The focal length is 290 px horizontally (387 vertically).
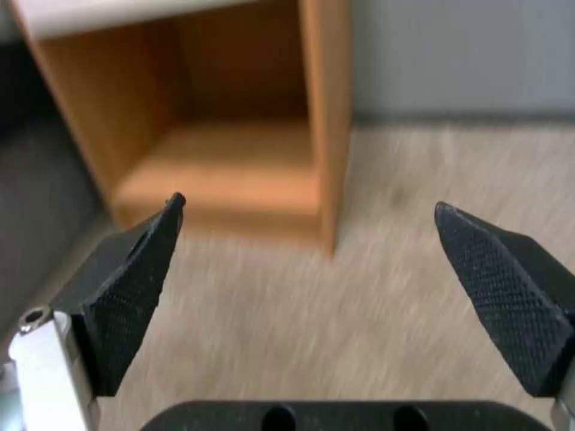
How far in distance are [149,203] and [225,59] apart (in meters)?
0.28

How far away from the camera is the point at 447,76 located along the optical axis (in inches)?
20.08

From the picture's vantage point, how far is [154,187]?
0.46m

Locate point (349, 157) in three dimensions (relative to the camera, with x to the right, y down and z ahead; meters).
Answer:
(0.108, -0.077, 0.529)

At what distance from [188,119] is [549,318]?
626 mm

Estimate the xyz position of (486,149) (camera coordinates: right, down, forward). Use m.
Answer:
(0.323, -0.080, 0.477)

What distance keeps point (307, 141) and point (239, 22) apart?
0.24 meters

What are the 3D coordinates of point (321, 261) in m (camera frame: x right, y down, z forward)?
(0.042, 0.046, 0.378)

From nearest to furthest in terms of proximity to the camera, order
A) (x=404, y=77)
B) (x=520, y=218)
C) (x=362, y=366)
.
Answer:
(x=362, y=366), (x=520, y=218), (x=404, y=77)

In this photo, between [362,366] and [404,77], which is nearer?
[362,366]

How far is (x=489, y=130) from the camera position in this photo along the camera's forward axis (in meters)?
0.51

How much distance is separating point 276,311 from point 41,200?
1.409 feet

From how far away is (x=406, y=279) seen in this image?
0.34m

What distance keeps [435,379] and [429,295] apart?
0.08m

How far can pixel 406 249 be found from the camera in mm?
368

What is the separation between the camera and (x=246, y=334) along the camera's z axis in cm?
32.6

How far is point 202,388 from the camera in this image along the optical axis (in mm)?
295

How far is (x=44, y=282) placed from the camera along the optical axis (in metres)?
0.47

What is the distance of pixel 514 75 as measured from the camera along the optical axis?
18.84 inches

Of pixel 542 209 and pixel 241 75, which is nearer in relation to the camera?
pixel 542 209

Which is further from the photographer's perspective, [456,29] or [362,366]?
[456,29]

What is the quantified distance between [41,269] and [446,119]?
2.409ft

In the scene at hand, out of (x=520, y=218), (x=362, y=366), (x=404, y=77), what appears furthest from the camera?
(x=404, y=77)
